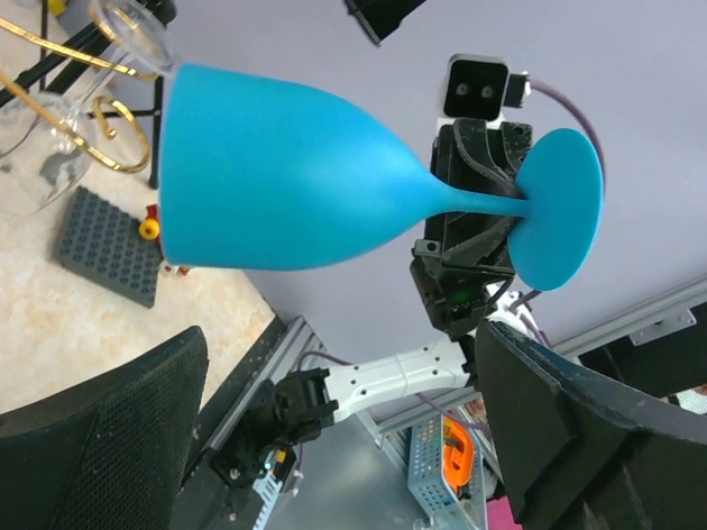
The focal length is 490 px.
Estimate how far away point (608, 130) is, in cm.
74.6
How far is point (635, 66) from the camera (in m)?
0.707
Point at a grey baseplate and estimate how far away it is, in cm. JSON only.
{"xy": [102, 249], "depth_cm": 63.4}
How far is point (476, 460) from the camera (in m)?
1.155
